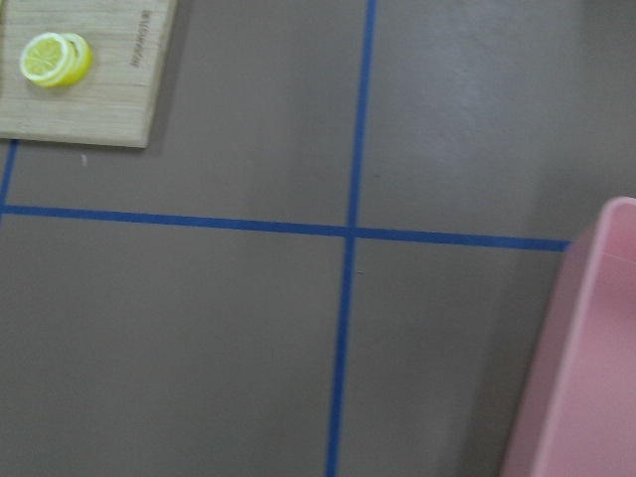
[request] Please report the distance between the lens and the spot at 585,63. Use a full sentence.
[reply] The distance from the camera to the spot at 585,63 is 438 millimetres.
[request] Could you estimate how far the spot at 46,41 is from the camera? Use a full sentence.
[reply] Seen from the camera, the spot at 46,41 lies at a depth of 511 millimetres.
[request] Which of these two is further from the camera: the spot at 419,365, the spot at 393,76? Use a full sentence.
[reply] From the camera's viewpoint, the farther of the spot at 419,365 and the spot at 393,76 is the spot at 393,76.
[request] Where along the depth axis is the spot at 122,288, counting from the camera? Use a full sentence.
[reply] Along the camera's viewing axis, the spot at 122,288 is 467 millimetres out.
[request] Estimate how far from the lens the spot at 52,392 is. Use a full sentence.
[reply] The estimated depth of the spot at 52,392 from the camera is 453 millimetres.
